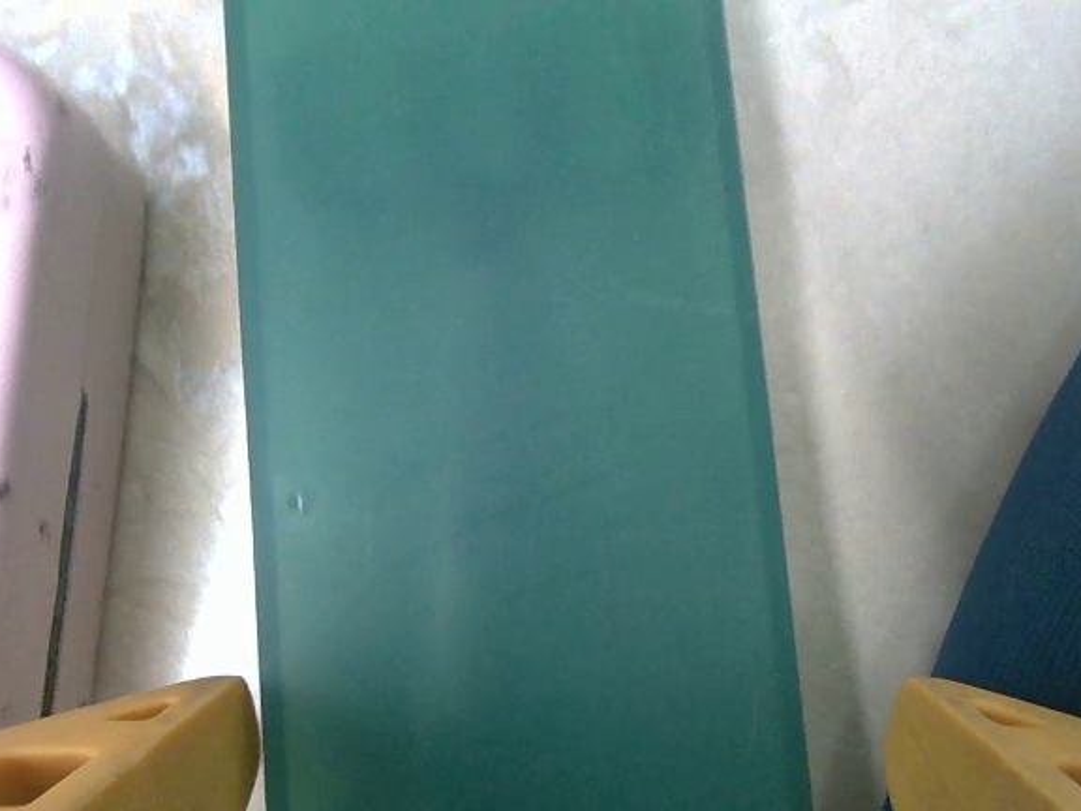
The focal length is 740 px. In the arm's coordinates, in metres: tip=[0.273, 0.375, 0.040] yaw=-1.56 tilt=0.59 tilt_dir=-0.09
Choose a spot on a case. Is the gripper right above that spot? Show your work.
Case: pixel (515, 470)
Where the gripper would land: (580, 721)
Error right in the image ≈ -0.009 m
Error up in the image ≈ 0.033 m
Image right, in the arm's axes = (cos(yaw), sin(yaw)) = (cos(-1.56), sin(-1.56)) = (0.011, -1.000)
Image up, in the arm's axes = (-sin(yaw), cos(yaw)) = (1.000, 0.011)
Move = error right × image right + error up × image up = -0.009 × (0.011, -1.000) + 0.033 × (1.000, 0.011) = (0.033, 0.009) m
New position = tip + move = (0.273, 0.375) + (0.033, 0.009) = (0.306, 0.384) m
Distance to move = √(0.033² + 0.009²) = 0.034 m
Lined up (within 0.02 m)? 0.034 ≥ 0.02, so no
